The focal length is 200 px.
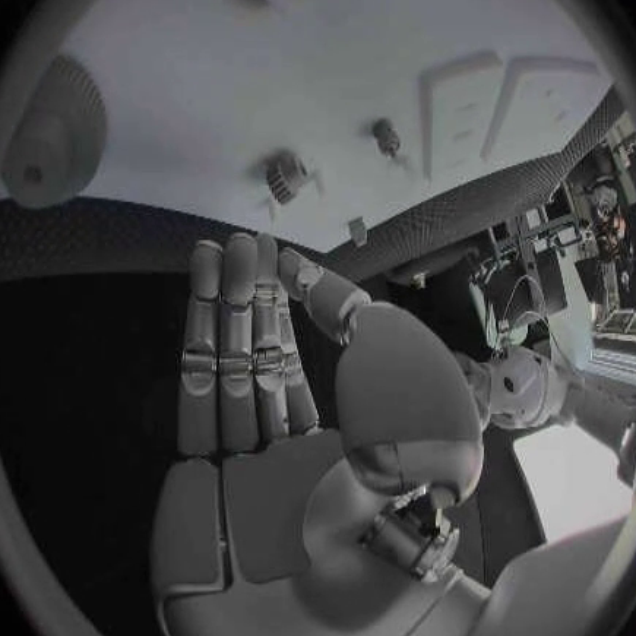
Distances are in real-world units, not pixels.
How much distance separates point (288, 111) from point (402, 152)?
9.8cm

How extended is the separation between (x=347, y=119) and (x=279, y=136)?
0.04 metres

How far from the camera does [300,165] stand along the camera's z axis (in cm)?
10.9

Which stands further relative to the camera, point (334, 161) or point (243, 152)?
point (334, 161)

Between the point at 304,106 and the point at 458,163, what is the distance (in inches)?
6.14

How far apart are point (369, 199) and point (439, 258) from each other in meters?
1.30

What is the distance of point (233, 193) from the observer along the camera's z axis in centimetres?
12.0

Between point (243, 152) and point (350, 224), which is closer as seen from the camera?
point (243, 152)

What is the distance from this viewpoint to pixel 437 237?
43.0 centimetres

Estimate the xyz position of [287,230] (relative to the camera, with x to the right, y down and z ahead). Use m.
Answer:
(-0.033, -0.074, 0.199)

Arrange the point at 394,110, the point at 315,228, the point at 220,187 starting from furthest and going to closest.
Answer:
1. the point at 315,228
2. the point at 220,187
3. the point at 394,110

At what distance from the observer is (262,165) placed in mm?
108

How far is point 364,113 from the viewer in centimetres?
8.9

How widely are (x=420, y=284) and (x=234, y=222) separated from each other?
5.603ft

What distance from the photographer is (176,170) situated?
0.08 meters

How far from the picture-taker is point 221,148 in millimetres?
84

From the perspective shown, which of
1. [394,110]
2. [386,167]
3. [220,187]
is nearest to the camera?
[394,110]

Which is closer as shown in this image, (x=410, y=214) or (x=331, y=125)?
(x=331, y=125)

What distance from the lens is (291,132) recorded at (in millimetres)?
92

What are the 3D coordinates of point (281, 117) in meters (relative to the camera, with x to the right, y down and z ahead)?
(-0.019, -0.083, 0.081)

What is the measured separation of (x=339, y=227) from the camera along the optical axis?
0.23 m

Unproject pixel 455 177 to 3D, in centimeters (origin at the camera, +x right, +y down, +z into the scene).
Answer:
(15.6, -12.9, 16.9)

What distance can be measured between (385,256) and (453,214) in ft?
0.65
